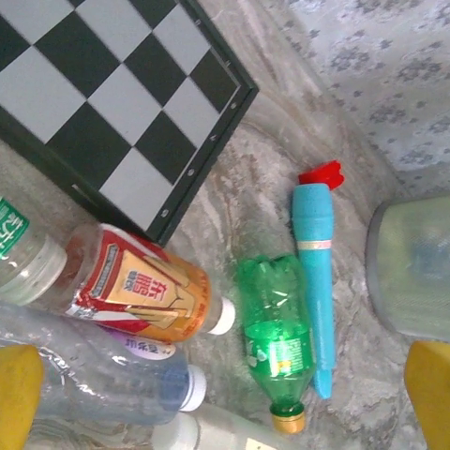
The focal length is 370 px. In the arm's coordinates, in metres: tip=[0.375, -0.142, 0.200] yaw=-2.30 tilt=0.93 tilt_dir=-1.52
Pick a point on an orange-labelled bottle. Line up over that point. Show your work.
Orange-labelled bottle: at (142, 292)
Spot straight below the gripper: (43, 321)
Error right in the picture ≈ 0.053 m
Error up in the picture ≈ 0.015 m
Picture right, in the arm's axes = (cos(yaw), sin(yaw)) = (cos(-2.30), sin(-2.30)) = (-0.666, -0.746)
Picture up, in the arm's axes = (-sin(yaw), cos(yaw)) = (0.746, -0.666)
Move = error right * picture right + error up * picture up = 0.053 * (-0.666, -0.746) + 0.015 * (0.746, -0.666) = (-0.024, -0.050) m
New position = tip + move = (0.375, -0.142) + (-0.024, -0.050) = (0.351, -0.192) m
Length of the move = sqrt((-0.024)^2 + (-0.050)^2) = 0.055 m
Lined up to begin with (within 0.02 m)? 0.055 >= 0.02, so no
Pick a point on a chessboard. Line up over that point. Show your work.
Chessboard: at (99, 103)
Spot straight below the gripper: (43, 321)
Error right in the picture ≈ 0.026 m
Error up in the picture ≈ 0.131 m
Picture right, in the arm's axes = (cos(yaw), sin(yaw)) = (cos(-2.30), sin(-2.30)) = (-0.666, -0.746)
Picture up, in the arm's axes = (-sin(yaw), cos(yaw)) = (0.746, -0.666)
Move = error right * picture right + error up * picture up = 0.026 * (-0.666, -0.746) + 0.131 * (0.746, -0.666) = (0.080, -0.107) m
New position = tip + move = (0.375, -0.142) + (0.080, -0.107) = (0.455, -0.249) m
Length of the move = sqrt(0.080^2 + (-0.107)^2) = 0.134 m
Lined up to begin with (within 0.02 m)? 0.134 >= 0.02, so no
